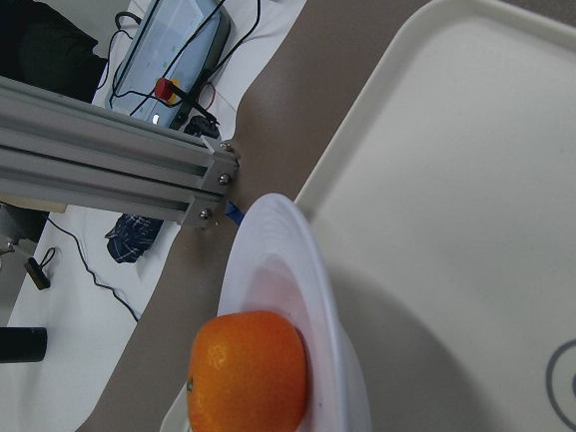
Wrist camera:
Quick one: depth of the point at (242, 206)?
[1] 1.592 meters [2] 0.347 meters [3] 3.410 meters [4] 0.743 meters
2
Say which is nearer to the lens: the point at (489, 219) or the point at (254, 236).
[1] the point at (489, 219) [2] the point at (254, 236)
1
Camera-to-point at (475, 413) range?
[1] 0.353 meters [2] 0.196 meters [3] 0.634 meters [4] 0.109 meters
2
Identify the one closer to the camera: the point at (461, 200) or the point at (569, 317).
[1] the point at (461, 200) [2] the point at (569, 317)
2
